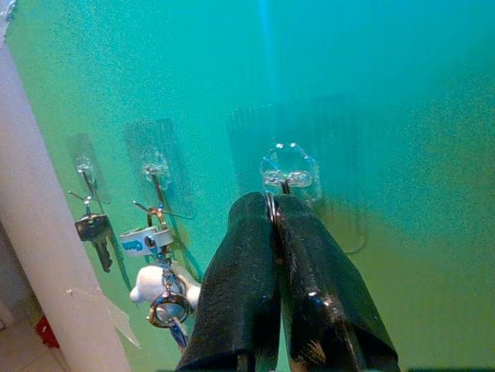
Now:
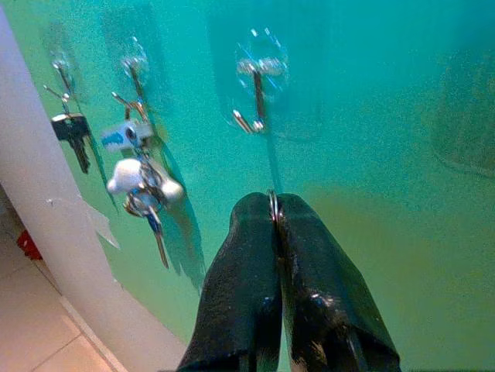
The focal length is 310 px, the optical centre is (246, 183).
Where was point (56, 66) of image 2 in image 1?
[81, 170]
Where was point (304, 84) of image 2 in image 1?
[339, 196]
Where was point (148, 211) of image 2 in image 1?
[172, 323]
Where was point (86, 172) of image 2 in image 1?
[107, 271]
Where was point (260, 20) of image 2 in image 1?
[285, 135]
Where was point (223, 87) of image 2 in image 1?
hidden
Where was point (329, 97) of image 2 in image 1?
[370, 210]
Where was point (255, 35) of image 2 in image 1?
[281, 148]
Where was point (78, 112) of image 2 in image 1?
[101, 212]
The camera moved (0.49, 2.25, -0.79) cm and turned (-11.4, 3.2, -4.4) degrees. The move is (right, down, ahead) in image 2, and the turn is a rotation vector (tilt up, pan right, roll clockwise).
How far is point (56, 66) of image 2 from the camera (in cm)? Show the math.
Match in image 1: (81, 170)
Lens distortion: small
Corrected for the turn = (81, 170) rotated by (11.4, -3.2, 4.4) degrees = (56, 91)
Shift in y = 91 - 66 = 25 px
Pixels from centre = 91 - 183 = -92 px
Depth = (focal length * move down - pixels from centre * move ahead) / shift = (310 * 2.25 - (-92) * (-0.79)) / 25 = (697.5 - 72.68) / 25 = 624.82 / 25 = 25.0 cm
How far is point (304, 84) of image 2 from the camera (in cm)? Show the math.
Match in image 1: (339, 196)
Lens distortion: small
Corrected for the turn = (339, 196) rotated by (11.4, -3.2, 4.4) degrees = (322, 141)
Shift in y = 141 - 84 = 57 px
Pixels from centre = 141 - 183 = -42 px
Depth = (focal length * move down - pixels from centre * move ahead) / shift = (310 * 2.25 - (-42) * (-0.79)) / 57 = (697.5 - 33.18) / 57 = 664.32 / 57 = 11.7 cm
